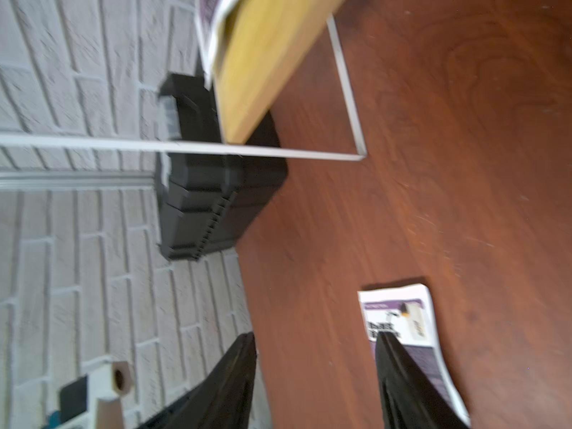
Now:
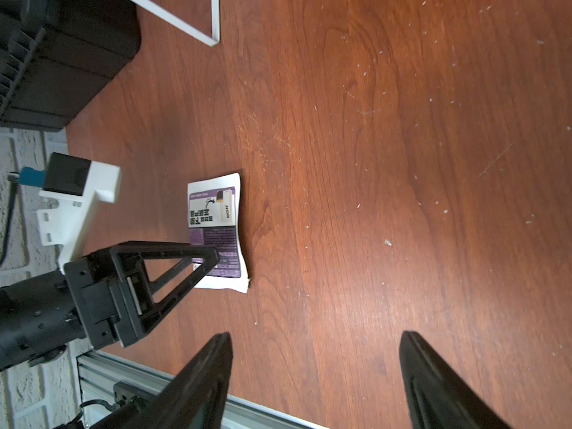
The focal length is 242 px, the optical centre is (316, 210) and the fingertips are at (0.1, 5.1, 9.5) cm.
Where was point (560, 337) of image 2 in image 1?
out of view
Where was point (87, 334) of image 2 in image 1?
out of view
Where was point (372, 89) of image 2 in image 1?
out of view
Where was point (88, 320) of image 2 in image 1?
out of view
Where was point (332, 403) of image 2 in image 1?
out of view
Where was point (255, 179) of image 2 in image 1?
[446, 286]
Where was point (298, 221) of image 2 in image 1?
[536, 341]
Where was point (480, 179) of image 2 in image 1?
out of view
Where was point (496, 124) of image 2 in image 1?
out of view
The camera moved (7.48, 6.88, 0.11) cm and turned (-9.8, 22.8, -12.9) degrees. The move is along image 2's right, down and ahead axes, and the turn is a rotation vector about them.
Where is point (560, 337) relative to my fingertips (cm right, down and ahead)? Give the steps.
In image 1: out of view, so can't triangulate
Estimated depth ≈ 14.5 cm
Right of the camera ≈ 14.7 cm
Down from the camera ≈ 7.1 cm
From the fingertips = (right, down, depth) - fingertips = (14.7, 7.1, 14.5) - (0.1, 5.1, 9.5) = (14.6, 2.0, 5.0) cm
Is that point where the fingertips would close? no
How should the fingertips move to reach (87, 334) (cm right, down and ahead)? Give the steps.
In image 1: out of view, so can't triangulate
Estimated depth ≈ 17.7 cm
Right of the camera ≈ -16.8 cm
Down from the camera ≈ 8.5 cm
From the fingertips = (right, down, depth) - fingertips = (-16.8, 8.5, 17.7) - (0.1, 5.1, 9.5) = (-16.9, 3.4, 8.2) cm
Is that point where the fingertips would close? no
